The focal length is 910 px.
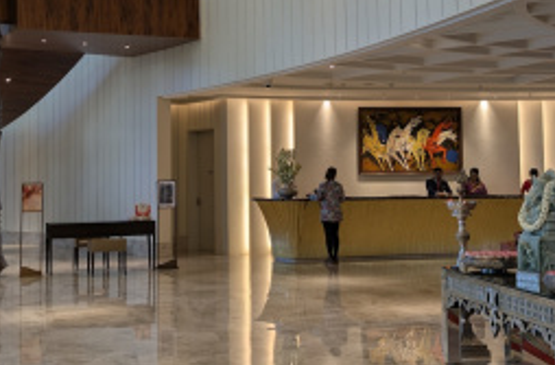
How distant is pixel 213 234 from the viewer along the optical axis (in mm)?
17922

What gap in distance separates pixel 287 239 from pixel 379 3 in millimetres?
6116

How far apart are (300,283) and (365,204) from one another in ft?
12.3

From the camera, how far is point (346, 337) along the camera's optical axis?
8037 mm

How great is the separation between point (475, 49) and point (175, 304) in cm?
501

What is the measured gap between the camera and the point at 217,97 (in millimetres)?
16955

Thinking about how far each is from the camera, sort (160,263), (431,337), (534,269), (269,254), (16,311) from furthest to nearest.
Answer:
(269,254)
(160,263)
(16,311)
(431,337)
(534,269)

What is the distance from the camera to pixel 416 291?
441 inches

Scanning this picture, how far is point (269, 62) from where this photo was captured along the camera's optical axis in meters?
13.0

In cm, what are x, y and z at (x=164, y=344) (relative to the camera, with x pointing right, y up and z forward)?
(-96, -137, 776)

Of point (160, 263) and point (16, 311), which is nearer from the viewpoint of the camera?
point (16, 311)

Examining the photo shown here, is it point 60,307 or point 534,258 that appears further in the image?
point 60,307

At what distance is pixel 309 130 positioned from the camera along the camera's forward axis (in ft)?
58.2

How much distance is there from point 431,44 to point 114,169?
895cm

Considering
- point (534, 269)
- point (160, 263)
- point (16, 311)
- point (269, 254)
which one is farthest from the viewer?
point (269, 254)

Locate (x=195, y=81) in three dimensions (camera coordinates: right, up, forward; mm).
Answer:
(-1395, 1708, 15220)

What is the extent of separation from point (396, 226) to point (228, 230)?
10.6 feet

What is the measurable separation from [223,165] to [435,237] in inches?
161

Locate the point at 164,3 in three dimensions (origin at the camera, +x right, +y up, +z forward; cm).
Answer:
(-188, 299, 1484)

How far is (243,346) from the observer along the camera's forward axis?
25.1ft

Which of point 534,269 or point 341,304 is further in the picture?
point 341,304

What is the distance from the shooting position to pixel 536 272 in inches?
220

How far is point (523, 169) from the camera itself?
19.0 metres
